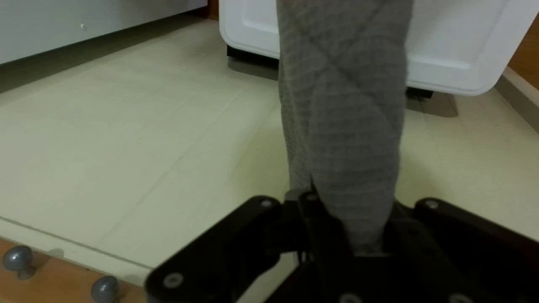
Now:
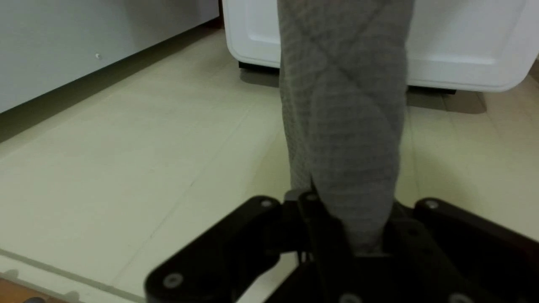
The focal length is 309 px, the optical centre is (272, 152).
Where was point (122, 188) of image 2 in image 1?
[107, 157]
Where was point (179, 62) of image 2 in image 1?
[165, 44]
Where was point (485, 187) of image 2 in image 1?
[456, 180]
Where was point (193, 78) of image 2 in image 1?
[180, 61]
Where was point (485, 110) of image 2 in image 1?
[456, 114]
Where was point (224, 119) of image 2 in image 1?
[212, 101]
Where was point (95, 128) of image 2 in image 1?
[77, 99]
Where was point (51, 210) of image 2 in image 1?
[30, 173]
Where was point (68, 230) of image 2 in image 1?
[49, 193]
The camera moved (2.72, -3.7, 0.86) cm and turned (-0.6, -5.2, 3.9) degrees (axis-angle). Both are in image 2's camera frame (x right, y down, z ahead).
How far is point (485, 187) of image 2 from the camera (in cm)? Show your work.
In image 1: (456, 180)
Lens distortion: small
Without the rotation = (456, 180) rotated by (0.6, 5.2, -3.9) degrees = (498, 164)
Disparity in y = 164 - 187 = -23 px
Pixels from centre = 164 - 152 = 12 px
Depth = (focal length * move down - pixels from centre * move ahead) / disparity = (309 * (-3.7) - 12 * 0.86) / (-23) = (-1143.3 - 10.32) / (-23) = -1153.62 / (-23) = 50.2 cm
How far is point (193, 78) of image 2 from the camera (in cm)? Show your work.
In image 1: (180, 61)
Lens distortion: small
Without the rotation = (180, 61) rotated by (0.6, 5.2, -3.9) degrees = (204, 65)
Disparity in y = 65 - 78 = -13 px
Pixels from centre = 65 - 152 = -87 px
Depth = (focal length * move down - pixels from centre * move ahead) / disparity = (309 * (-3.7) - (-87) * 0.86) / (-13) = (-1143.3 - (-74.82)) / (-13) = -1068.48 / (-13) = 82.2 cm
